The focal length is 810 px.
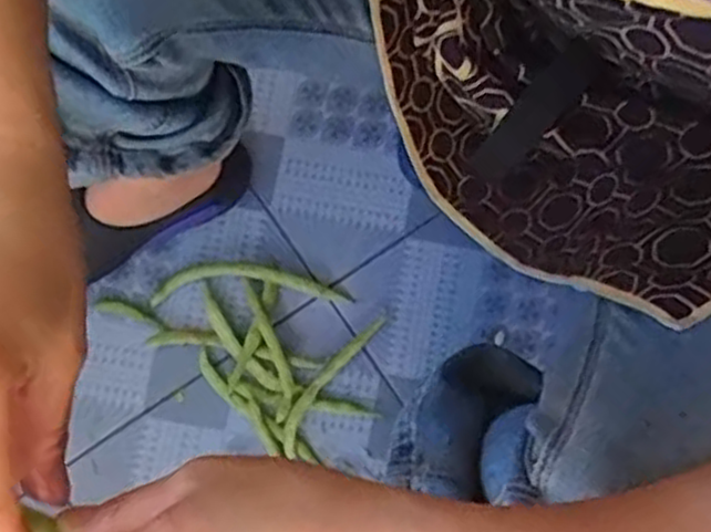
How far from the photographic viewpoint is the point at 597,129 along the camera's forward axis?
46.7 cm

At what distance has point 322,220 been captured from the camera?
0.800m

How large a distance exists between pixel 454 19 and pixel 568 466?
10.00 inches

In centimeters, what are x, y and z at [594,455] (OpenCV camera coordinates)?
(9.7, 7.7, 33.0)

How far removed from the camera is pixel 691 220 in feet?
1.386

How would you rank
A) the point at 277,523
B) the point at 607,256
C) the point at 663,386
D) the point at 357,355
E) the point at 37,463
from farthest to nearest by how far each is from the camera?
the point at 357,355 > the point at 607,256 > the point at 663,386 > the point at 37,463 > the point at 277,523

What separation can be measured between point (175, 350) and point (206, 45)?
1.303 feet

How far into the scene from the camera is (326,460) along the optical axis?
2.469 ft

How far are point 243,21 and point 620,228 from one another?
0.756 feet

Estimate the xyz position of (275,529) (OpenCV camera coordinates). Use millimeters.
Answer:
(-24, 78, 241)

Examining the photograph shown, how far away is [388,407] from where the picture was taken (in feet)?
2.512

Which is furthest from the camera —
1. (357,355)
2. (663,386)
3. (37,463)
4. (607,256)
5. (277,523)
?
(357,355)

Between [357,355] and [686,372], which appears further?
[357,355]

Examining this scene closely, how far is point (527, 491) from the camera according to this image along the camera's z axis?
372 millimetres

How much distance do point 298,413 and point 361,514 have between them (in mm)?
509

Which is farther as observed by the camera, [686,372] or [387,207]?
[387,207]

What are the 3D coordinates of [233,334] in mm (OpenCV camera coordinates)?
(-115, 65, 767)

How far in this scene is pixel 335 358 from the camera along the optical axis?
0.761 meters

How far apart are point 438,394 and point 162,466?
1.072 feet

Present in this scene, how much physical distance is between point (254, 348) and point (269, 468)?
0.501 metres

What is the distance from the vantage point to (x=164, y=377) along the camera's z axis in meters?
0.759

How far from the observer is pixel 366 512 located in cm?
24.5
